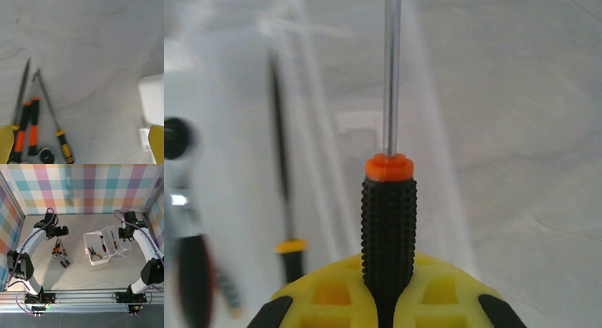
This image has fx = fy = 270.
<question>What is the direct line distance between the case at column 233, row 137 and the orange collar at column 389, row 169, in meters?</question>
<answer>0.244 m</answer>
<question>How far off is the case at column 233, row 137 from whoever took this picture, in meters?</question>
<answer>0.267 m</answer>
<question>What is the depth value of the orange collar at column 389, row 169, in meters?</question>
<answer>0.077 m</answer>
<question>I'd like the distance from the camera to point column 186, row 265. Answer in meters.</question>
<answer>0.179 m</answer>
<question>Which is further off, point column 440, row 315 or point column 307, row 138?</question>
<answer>Point column 307, row 138</answer>
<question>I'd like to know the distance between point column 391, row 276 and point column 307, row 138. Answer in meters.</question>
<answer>0.216 m</answer>
